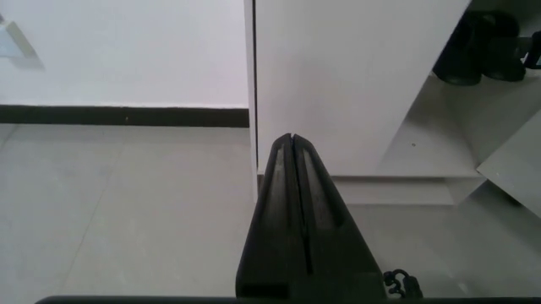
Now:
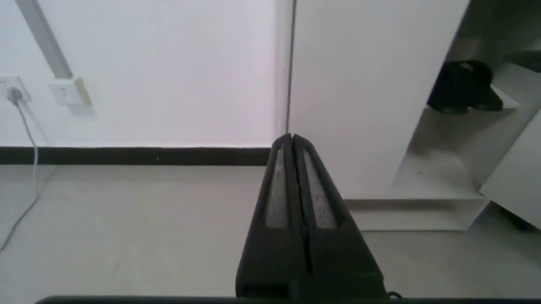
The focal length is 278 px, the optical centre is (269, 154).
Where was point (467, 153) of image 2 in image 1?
[471, 124]
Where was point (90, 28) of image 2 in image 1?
out of view
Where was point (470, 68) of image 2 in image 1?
[492, 22]
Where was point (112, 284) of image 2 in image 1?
[76, 259]
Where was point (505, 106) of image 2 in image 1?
[528, 75]
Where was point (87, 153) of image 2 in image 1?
[45, 112]
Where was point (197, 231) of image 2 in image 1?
[167, 203]
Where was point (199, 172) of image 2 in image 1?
[173, 135]
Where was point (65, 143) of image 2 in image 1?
[17, 100]
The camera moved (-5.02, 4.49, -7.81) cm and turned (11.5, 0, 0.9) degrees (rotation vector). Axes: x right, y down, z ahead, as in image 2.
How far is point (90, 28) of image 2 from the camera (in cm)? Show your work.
Same point in image 1: out of view, so can't triangulate
Estimated depth ~ 58.7 cm
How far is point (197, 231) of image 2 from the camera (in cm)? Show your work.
Same point in image 1: (167, 203)
Lens distortion: small
Without the rotation = (167, 203) rotated by (-11.5, 0, -0.9) degrees = (162, 265)
Parallax in x = 162 - 197 = -35 px
Pixels from centre = 162 - 269 = -107 px
Depth = (focal length * move right - pixels from centre * move ahead) / parallax = (278 * (-5.02) - (-107) * (-7.81)) / (-35) = (-1395.56 - 835.67) / (-35) = -2231.23 / (-35) = 63.7 cm
